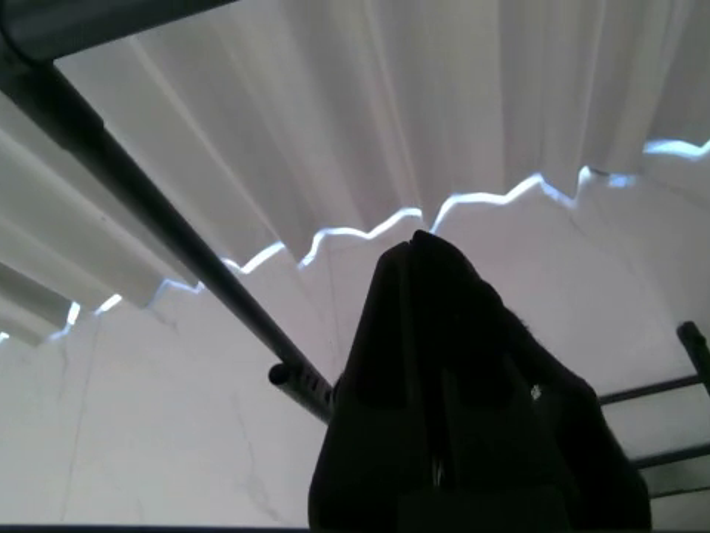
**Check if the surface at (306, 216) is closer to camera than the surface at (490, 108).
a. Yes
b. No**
b

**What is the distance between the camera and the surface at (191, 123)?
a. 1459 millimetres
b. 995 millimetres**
b

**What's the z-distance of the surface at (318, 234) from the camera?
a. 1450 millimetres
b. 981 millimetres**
a

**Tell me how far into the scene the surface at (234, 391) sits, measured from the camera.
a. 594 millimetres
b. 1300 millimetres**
b

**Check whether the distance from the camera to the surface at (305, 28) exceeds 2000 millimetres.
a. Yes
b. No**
b

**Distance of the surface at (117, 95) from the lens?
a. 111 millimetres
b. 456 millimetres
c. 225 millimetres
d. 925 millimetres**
d

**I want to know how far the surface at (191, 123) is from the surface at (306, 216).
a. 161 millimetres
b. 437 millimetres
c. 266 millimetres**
b

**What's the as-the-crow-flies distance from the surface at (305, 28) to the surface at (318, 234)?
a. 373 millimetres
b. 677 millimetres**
b

